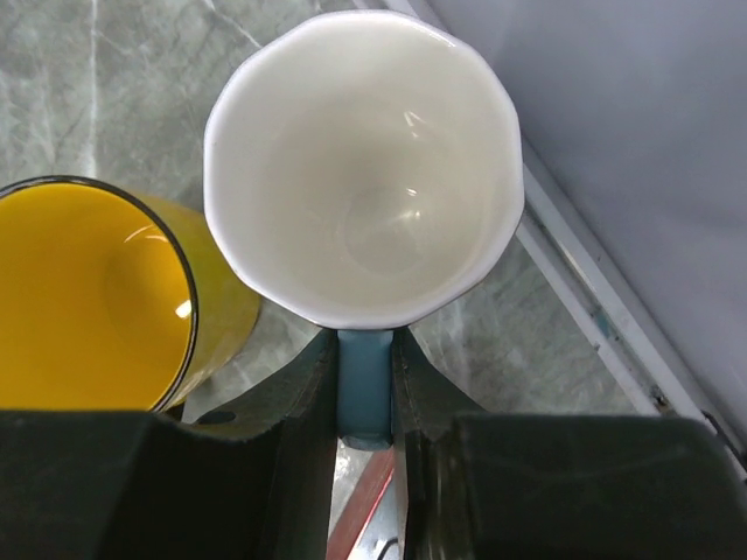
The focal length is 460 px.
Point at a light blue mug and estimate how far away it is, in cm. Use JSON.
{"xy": [364, 187], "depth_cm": 16.0}
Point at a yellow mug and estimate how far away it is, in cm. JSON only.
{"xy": [125, 306], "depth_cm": 22.0}
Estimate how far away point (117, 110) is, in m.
0.228
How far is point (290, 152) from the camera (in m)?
0.136
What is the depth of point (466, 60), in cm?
11.5
